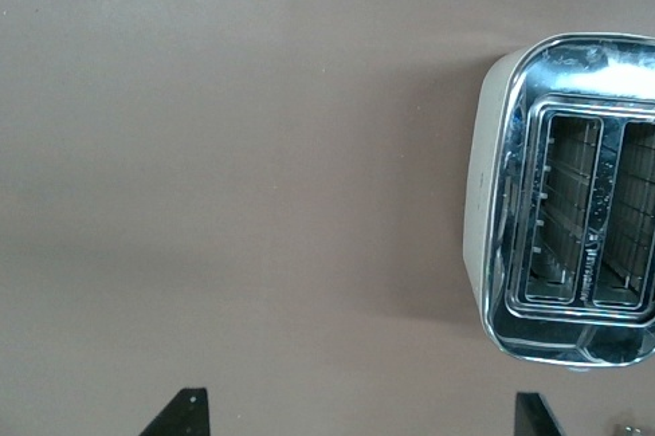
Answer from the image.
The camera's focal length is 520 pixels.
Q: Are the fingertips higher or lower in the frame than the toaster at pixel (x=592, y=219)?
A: lower
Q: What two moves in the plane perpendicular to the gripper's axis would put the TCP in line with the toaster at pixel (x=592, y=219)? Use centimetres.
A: right: 15.2, up: 3.1
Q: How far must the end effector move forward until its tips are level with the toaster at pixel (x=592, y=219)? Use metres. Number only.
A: 0.216
